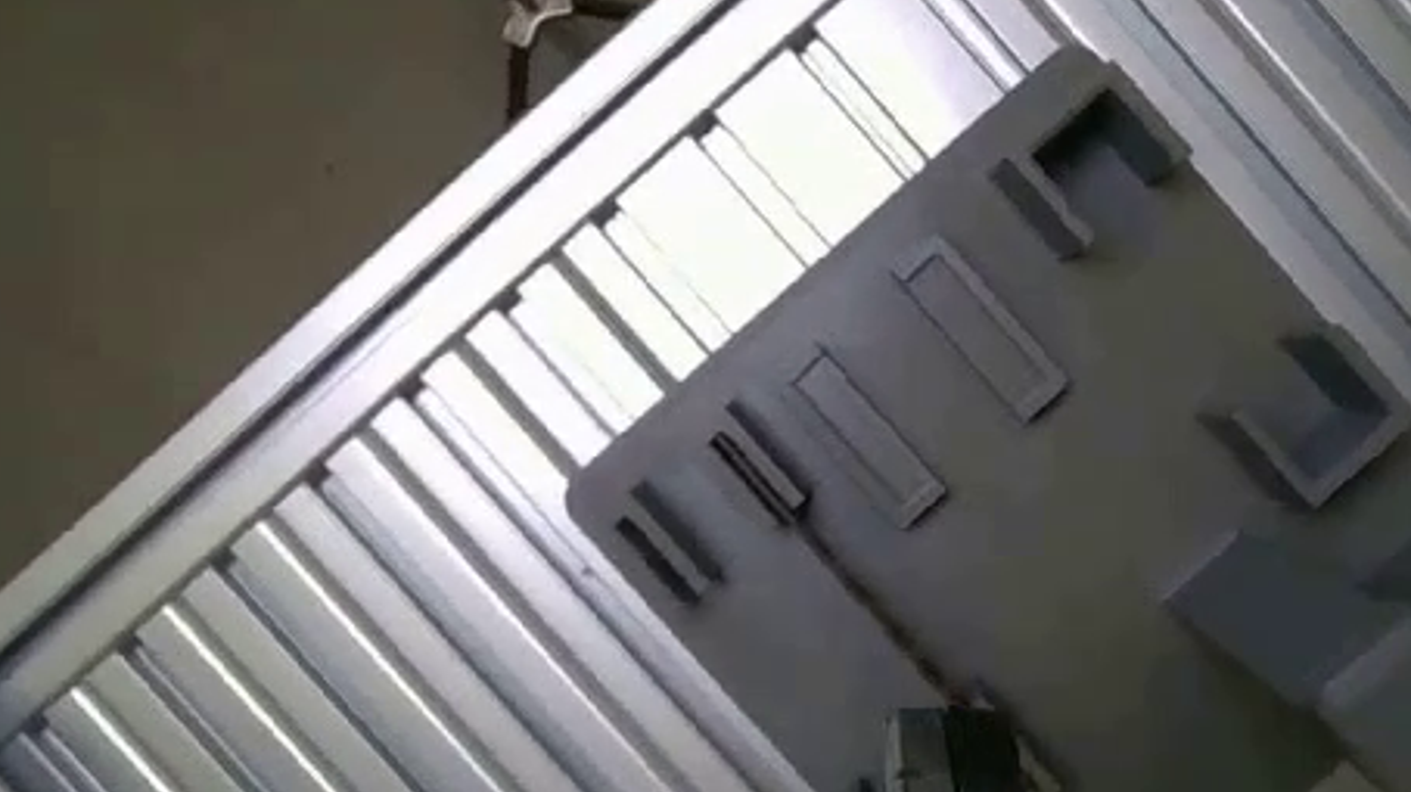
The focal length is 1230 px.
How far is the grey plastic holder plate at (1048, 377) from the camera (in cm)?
35.4
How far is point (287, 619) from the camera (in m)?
0.380
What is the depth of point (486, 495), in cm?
37.3
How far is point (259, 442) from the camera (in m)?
0.374
